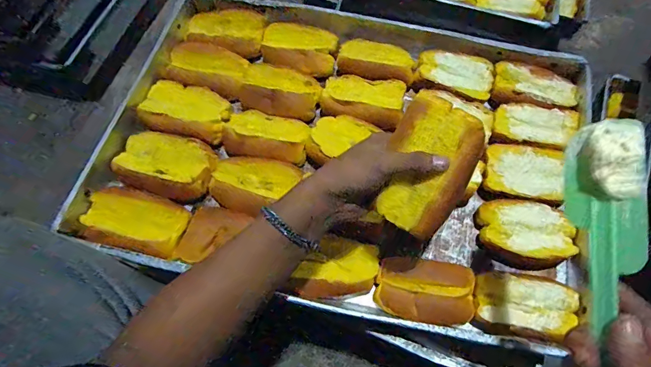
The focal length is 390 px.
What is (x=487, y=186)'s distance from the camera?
484mm

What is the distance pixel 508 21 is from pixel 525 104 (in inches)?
9.17

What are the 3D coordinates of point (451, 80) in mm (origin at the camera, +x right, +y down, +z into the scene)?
(186, -150, 542)

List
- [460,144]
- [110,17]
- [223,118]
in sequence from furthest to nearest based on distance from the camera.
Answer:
[110,17] → [223,118] → [460,144]

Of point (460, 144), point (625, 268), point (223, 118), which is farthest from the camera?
point (223, 118)

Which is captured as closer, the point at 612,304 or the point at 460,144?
the point at 612,304

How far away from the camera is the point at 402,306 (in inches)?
17.22

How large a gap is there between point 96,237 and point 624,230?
1.692ft

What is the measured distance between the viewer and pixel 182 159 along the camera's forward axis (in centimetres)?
52.6

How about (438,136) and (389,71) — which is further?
(389,71)

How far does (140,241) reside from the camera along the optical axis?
19.18 inches

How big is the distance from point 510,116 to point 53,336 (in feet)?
1.923

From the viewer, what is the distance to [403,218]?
1.140ft

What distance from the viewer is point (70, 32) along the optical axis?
85.6 cm

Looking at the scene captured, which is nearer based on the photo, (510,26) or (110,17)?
(510,26)

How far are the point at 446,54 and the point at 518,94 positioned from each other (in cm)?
12.1

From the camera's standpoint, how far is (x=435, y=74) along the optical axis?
1.784 feet

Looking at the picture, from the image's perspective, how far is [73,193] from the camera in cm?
49.5

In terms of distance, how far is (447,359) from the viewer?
453 mm

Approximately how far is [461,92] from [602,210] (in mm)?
344

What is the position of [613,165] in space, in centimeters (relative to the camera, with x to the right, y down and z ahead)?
(17.6, -1.1, 21.9)

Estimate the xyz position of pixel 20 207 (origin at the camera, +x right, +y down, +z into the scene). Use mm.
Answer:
(-312, 24, 434)

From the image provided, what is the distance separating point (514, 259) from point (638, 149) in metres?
0.289
